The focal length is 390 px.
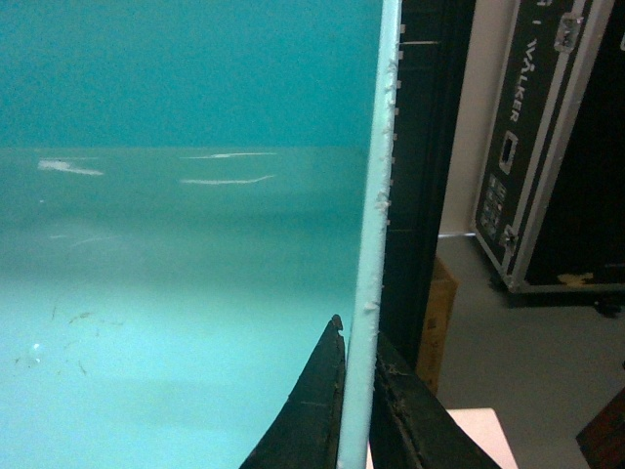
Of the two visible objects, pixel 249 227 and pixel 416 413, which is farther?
pixel 249 227

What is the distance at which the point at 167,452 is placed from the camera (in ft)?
0.484

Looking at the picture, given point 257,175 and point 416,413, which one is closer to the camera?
point 416,413

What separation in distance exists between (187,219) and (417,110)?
466mm

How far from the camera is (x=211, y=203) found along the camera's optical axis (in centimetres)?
19.0

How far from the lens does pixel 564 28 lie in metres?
1.119

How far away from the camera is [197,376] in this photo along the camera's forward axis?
162mm

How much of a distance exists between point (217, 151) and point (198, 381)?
110 millimetres

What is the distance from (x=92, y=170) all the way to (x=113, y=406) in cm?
11.8

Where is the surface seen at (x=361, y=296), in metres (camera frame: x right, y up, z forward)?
(0.009, -0.011, 0.078)

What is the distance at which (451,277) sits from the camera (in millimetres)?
902

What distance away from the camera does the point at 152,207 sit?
0.632 ft

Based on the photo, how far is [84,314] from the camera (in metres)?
0.178

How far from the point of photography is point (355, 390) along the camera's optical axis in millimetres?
70

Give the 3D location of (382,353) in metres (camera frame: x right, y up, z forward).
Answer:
(0.014, -0.024, 0.084)

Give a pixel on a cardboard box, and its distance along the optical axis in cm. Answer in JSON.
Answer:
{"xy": [435, 322], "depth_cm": 93.0}

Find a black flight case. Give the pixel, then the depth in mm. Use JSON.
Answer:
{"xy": [546, 148], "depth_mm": 1263}

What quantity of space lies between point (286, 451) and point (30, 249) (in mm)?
190

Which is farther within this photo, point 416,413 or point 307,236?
point 307,236
